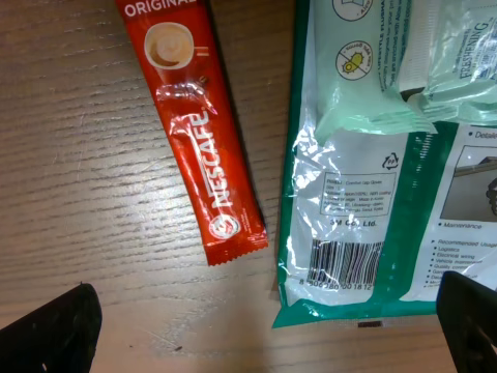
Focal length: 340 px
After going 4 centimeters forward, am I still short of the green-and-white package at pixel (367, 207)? Yes.
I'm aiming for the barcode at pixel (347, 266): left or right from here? right
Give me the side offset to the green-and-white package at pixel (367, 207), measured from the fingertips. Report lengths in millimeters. 51 right
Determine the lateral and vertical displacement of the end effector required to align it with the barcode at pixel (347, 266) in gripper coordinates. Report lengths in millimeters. 45 right and 41 down
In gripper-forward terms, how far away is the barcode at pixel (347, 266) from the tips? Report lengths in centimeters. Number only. 7.1
